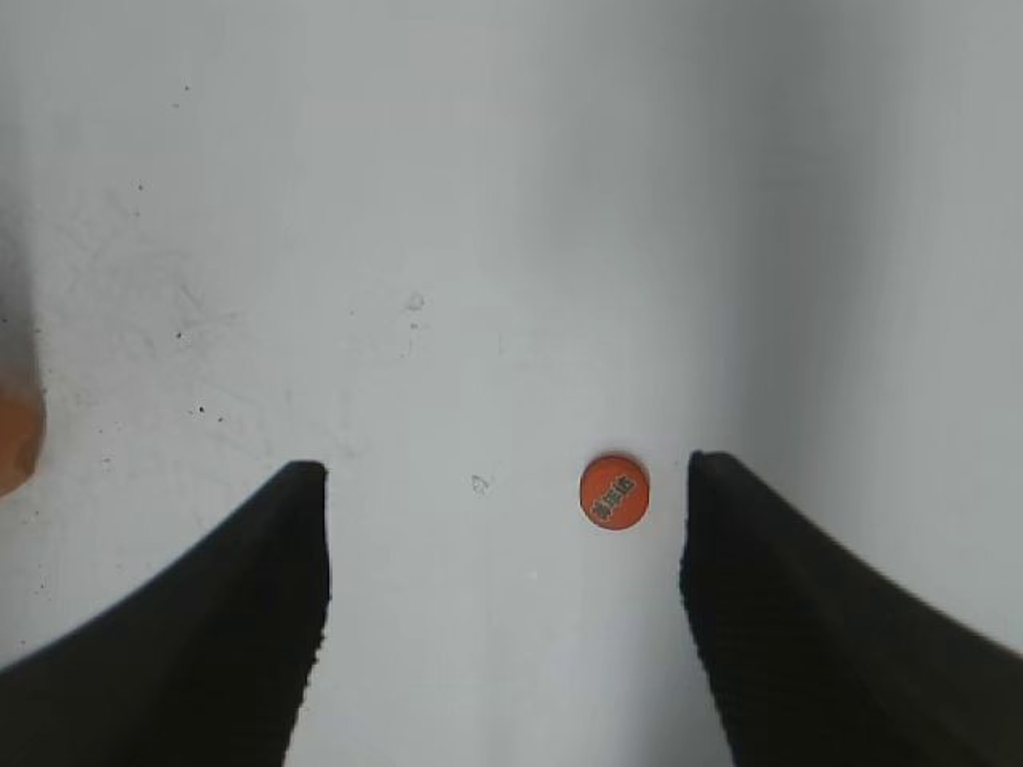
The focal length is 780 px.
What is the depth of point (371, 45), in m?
0.327
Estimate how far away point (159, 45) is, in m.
0.340
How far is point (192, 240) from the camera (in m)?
0.353
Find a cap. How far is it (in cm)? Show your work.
Location: (613, 488)
Edge pixels: (614, 453), (614, 529)
Size in pixels = 529 - 453 = 76 px
Physical size ≈ 3.2 cm
Distance from the camera = focal length × physical size / size in pixels = 780 × 3.2 / 76 = 32.8 cm
